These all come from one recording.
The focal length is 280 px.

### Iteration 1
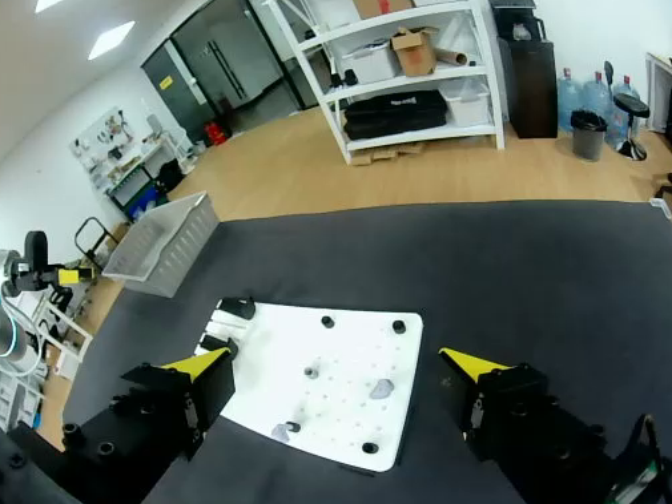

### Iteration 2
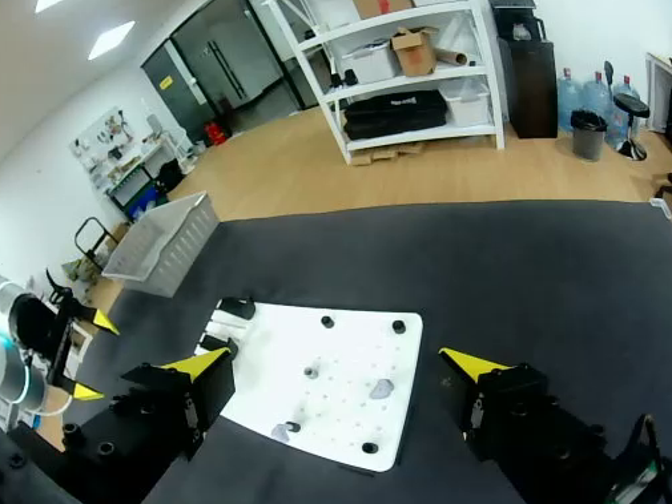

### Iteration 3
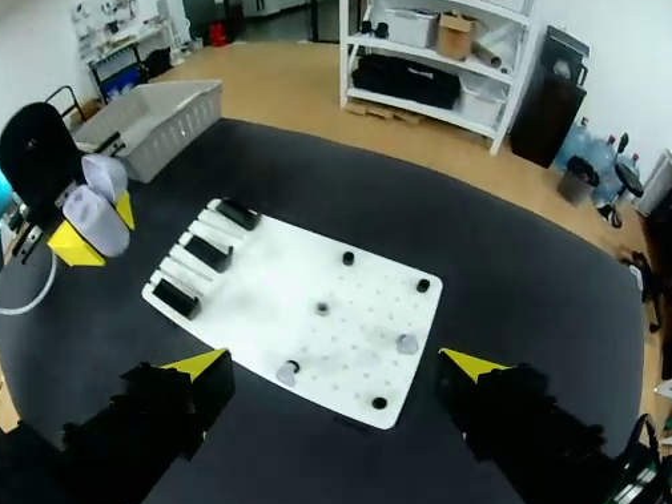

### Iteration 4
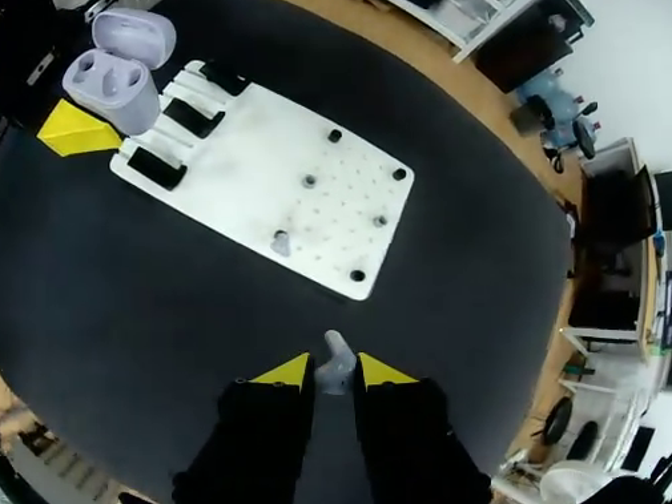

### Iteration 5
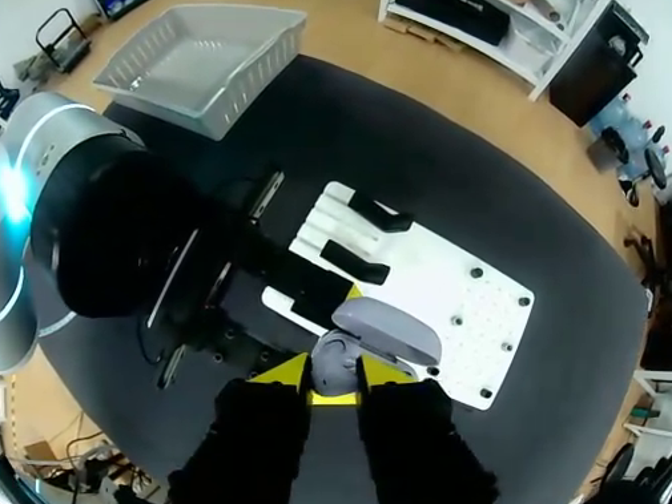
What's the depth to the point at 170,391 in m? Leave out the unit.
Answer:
0.26
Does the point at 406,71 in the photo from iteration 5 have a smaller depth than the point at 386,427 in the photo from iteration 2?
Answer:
nope
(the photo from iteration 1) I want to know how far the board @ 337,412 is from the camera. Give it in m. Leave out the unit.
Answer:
0.23
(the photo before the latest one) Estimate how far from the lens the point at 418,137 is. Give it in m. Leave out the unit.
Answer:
0.32
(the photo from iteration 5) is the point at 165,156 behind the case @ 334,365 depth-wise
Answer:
yep
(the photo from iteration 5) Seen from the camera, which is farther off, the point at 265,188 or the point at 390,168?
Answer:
point at 390,168
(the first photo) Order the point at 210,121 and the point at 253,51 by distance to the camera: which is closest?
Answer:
point at 253,51
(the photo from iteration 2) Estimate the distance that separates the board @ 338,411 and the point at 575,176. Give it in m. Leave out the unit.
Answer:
1.75
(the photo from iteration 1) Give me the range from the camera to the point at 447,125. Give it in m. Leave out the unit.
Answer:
1.65
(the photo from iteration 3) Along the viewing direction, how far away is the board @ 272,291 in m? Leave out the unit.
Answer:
0.27
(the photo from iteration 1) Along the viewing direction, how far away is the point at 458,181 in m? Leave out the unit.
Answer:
1.50
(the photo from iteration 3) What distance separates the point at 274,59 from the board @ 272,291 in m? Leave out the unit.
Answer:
3.24
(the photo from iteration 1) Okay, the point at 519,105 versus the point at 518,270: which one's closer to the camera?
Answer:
point at 518,270
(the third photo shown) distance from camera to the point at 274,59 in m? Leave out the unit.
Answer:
2.57
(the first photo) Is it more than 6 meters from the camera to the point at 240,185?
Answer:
nope
